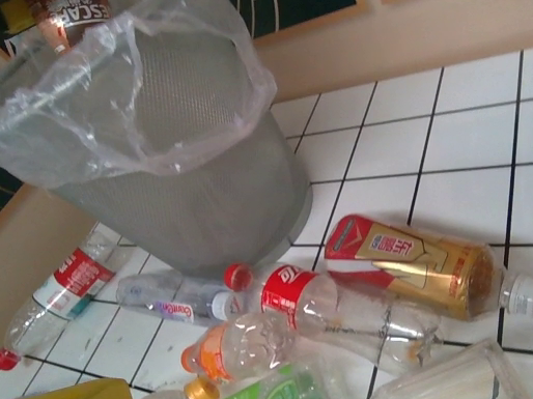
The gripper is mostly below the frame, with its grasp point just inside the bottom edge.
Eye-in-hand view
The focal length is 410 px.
1. The gold cap near (x=200, y=392) within 60 centimeters of the fingers' ends? Return a boolean.
True
2. Please state the horizontal and vertical adjustment that aligns the gripper's axis with the brown Nescafe bottle near (x=64, y=15). Give it in centimeters.
19.6 left; 9.2 up
3. If we only count the gripper's forward direction, how far is the brown Nescafe bottle near (x=64, y=15) from the fingertips? Give it in centimeters. Digits only.
27.9
